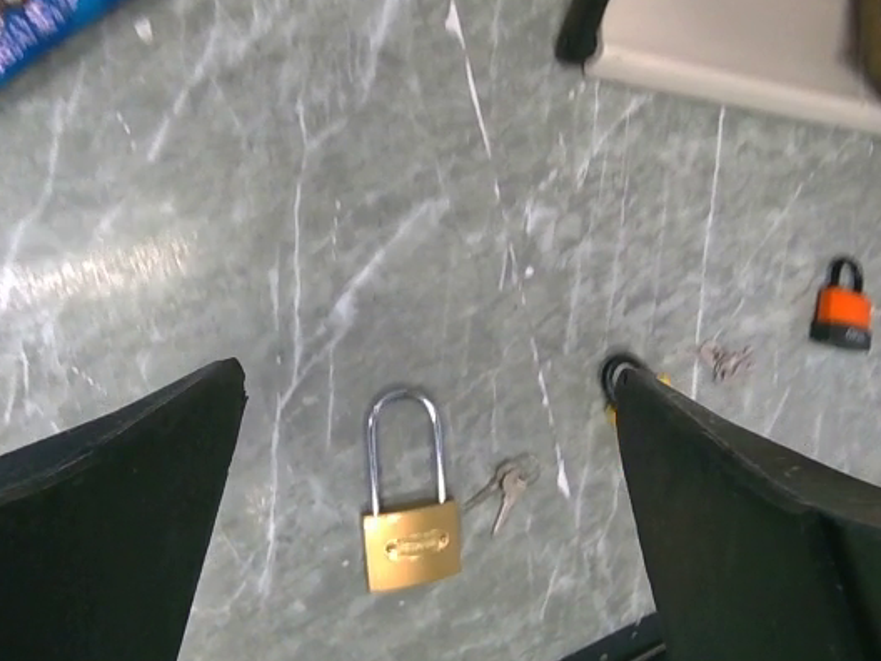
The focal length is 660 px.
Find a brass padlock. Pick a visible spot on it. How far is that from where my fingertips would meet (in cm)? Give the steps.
Where the fingertips would meet: at (429, 380), depth ≈ 14.9 cm
Brass padlock: at (411, 541), depth ≈ 38.3 cm
Ahead = object depth − fingertip depth = 38.3 − 14.9 = 23.4 cm
Right of the fingertips ≈ -2.0 cm
Down from the fingertips ≈ 12.3 cm
Total distance = √(ahead² + right² + down²) = √(23.4² + (-2.0)² + 12.3²) = 26.5 cm
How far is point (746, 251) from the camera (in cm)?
48.3
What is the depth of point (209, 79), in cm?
35.3
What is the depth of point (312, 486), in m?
0.374
